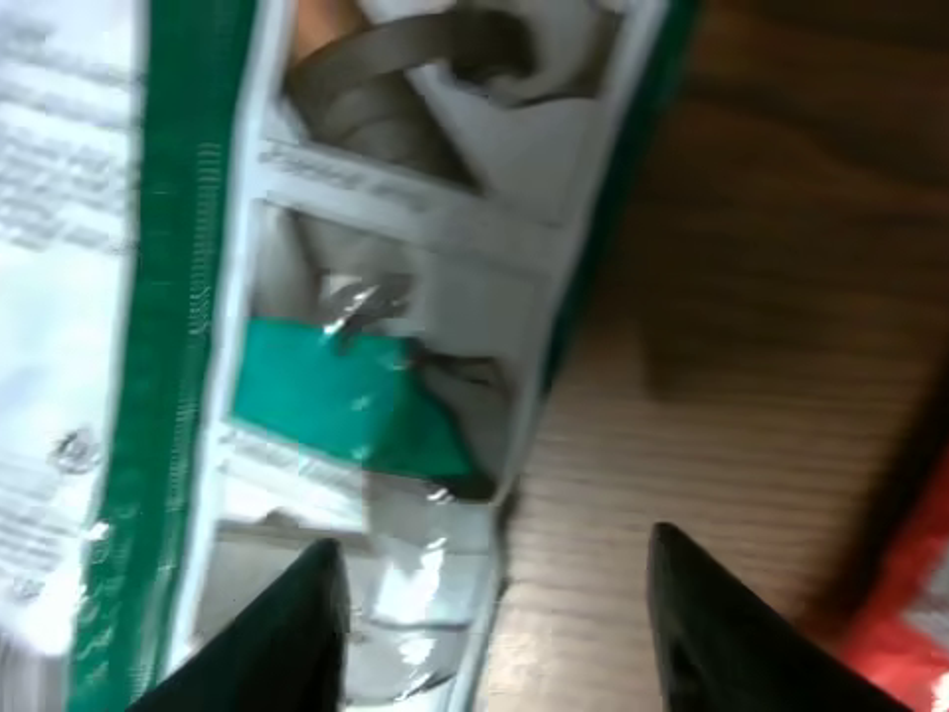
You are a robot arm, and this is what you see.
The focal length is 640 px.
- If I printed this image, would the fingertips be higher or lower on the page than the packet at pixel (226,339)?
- Lower
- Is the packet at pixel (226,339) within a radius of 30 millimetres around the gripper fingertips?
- No
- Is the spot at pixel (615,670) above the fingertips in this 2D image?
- No
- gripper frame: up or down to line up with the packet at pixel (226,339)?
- Up
